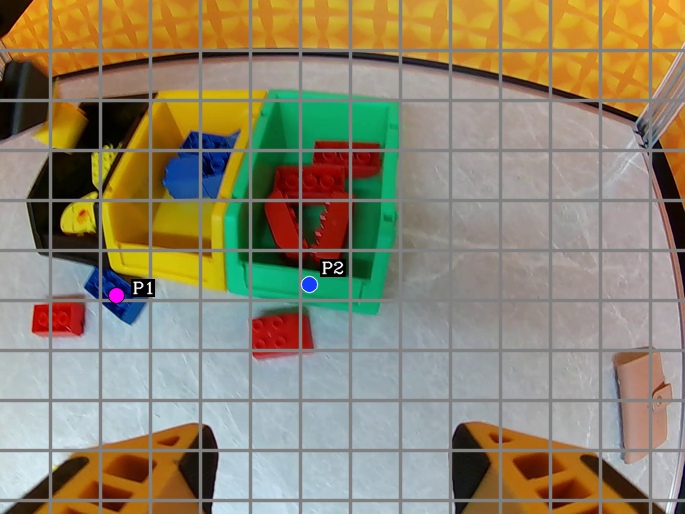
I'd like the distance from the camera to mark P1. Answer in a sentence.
From the viewpoint of this photo, mark P1 is 31.3 centimeters away.

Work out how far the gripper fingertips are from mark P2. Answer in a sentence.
The Euclidean distance from the gripper fingertips to mark P2 is 19.9 centimeters.

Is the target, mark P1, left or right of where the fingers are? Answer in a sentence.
Horizontally, mark P1 is offset from the gripper to the left.

